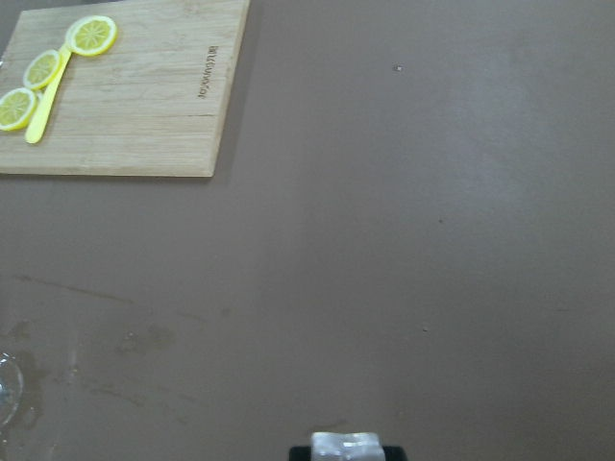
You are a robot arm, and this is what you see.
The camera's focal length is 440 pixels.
Which one is closer up, the spot at pixel (430, 297) or the spot at pixel (242, 39)?
(1) the spot at pixel (242, 39)
(2) the spot at pixel (430, 297)
Answer: (2)
distance camera the spot at pixel (432, 278)
(1) 183 mm
(2) 1548 mm
(3) 759 mm
(4) 373 mm
Answer: (4)
Determine whether the spot at pixel (173, 408) is positioned farther from the camera than the spot at pixel (195, 218).
(1) No
(2) Yes
Answer: (1)
Using depth, how far is the spot at pixel (419, 258) from the spot at pixel (430, 297)?
(1) 16 mm
(2) 71 mm
(3) 34 mm
Answer: (3)
Work out how far the spot at pixel (419, 258) is from the camera's viewpoint.
(1) 634 mm
(2) 229 mm
(3) 381 mm
(4) 1056 mm
Answer: (3)
does the spot at pixel (261, 198) sit further than 590 mm away from the lens
(1) Yes
(2) No
Answer: (2)
